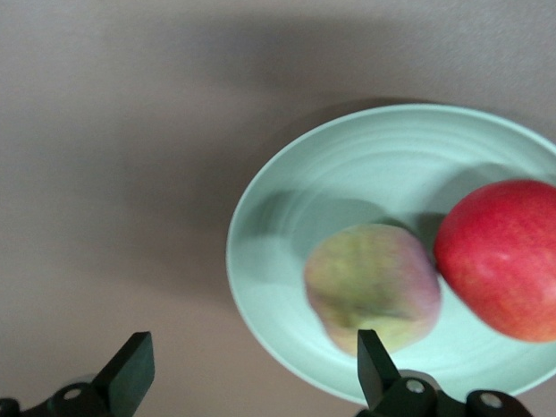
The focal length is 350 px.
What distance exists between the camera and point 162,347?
33.1 centimetres

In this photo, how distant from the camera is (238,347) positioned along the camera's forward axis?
0.305 m

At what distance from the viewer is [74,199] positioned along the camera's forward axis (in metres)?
0.284

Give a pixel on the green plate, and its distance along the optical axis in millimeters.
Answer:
(286, 187), 221 millimeters

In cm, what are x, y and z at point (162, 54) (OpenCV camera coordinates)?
(-7.3, -9.8, 21.8)

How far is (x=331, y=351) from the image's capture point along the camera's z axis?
0.270 meters

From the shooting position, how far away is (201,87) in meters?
0.220

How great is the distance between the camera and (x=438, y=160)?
0.196 meters

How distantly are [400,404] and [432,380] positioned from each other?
0.604 ft

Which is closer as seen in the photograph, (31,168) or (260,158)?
(260,158)

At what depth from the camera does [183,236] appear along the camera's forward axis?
0.272 m

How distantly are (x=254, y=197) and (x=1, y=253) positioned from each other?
0.282m

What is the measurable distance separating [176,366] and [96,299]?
0.100 meters

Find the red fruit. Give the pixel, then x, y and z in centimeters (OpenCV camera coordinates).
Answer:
(503, 259), at (10.0, 2.3, 15.2)

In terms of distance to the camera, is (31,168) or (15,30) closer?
(15,30)

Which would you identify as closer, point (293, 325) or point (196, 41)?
point (196, 41)

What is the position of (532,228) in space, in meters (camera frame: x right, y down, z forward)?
(0.111, 0.009, 0.149)

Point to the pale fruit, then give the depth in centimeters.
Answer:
(374,285), 16.4 centimeters

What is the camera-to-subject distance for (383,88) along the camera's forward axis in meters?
0.195

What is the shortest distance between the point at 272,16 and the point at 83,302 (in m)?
0.306
